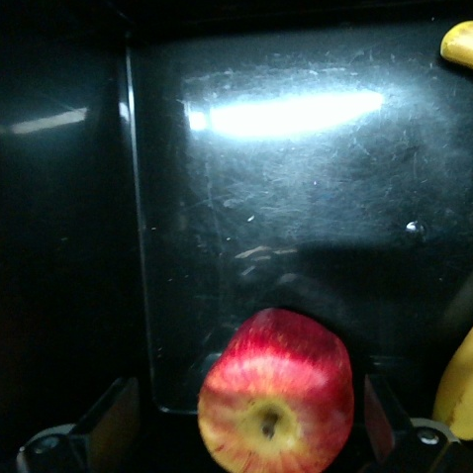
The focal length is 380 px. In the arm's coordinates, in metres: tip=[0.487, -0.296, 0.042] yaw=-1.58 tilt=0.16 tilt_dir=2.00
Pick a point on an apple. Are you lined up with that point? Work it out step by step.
Apple: at (276, 392)
Going straight down, the gripper lands at: (254, 384)
Gap right in the image ≈ 0.012 m
Gap up in the image ≈ 0.005 m (measured in the arm's xy plane; from this camera angle, the point appears below the landing spot)
Image right, in the arm's axes = (cos(yaw), sin(yaw)) = (cos(-1.58), sin(-1.58)) = (-0.009, -1.000)
Image up, in the arm's axes = (-sin(yaw), cos(yaw)) = (1.000, -0.009)
Move = gap right × image right + gap up × image up = 0.012 × (-0.009, -1.000) + 0.005 × (1.000, -0.009) = (0.005, -0.012) m
New position = tip + move = (0.487, -0.296) + (0.005, -0.012) = (0.492, -0.308) m
Length of the move = √(0.005² + (-0.012)²) = 0.013 m
Lined up (within 0.02 m)? 0.013 < 0.02, so yes
